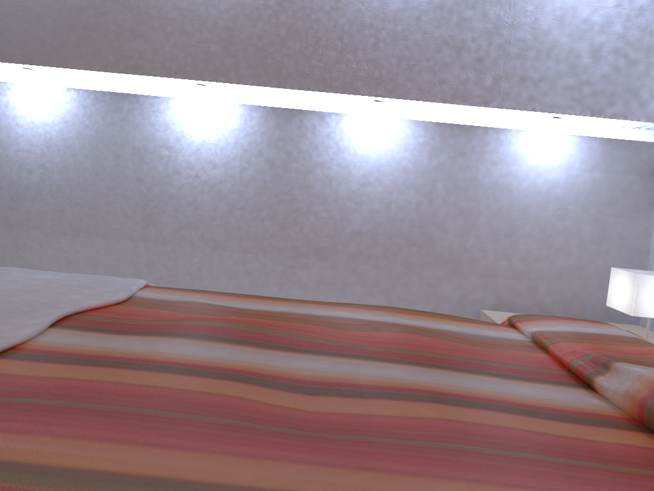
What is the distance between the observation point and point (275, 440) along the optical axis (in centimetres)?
80

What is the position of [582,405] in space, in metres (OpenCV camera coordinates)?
(0.51, 0.32, 1.12)

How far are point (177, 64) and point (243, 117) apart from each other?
17.3 inches

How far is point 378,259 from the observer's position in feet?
10.5

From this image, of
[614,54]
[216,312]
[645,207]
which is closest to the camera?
[216,312]

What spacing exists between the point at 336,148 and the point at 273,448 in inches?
99.2

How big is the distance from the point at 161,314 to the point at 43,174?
2.17 meters

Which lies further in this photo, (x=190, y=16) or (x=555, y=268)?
(x=555, y=268)

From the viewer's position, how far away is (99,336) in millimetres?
1237

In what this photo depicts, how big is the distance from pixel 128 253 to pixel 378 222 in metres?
1.43

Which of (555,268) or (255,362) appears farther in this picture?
(555,268)

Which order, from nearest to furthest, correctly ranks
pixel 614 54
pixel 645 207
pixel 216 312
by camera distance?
pixel 216 312 → pixel 614 54 → pixel 645 207

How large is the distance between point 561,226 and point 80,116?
9.05ft

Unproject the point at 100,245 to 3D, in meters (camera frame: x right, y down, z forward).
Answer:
(-1.29, 0.00, 3.24)

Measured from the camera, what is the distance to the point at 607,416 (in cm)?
108

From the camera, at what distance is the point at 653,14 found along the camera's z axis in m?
2.83

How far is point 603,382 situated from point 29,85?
3227 mm

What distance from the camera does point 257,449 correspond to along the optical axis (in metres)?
0.76

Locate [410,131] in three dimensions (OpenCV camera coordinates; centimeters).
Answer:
(46, -63, 313)

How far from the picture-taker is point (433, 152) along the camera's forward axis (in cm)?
314

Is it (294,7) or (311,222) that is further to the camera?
(311,222)

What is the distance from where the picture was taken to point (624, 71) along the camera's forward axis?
2.85 m

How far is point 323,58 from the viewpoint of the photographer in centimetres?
290
